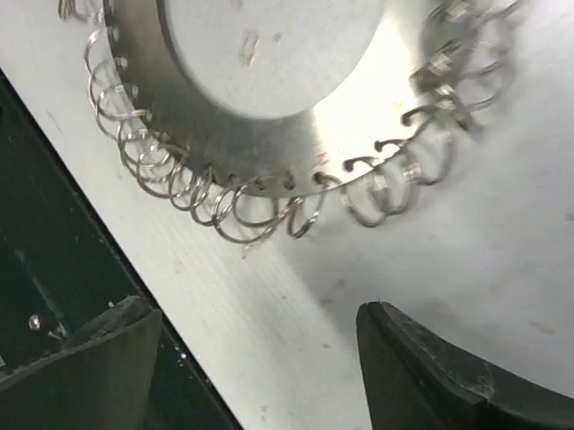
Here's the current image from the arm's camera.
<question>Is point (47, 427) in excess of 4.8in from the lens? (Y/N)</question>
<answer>N</answer>
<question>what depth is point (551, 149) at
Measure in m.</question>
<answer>0.14m</answer>
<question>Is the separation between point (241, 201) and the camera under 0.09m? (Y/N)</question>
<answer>N</answer>
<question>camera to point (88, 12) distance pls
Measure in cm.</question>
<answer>21cm</answer>
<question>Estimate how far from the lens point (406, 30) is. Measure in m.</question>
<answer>0.15m</answer>
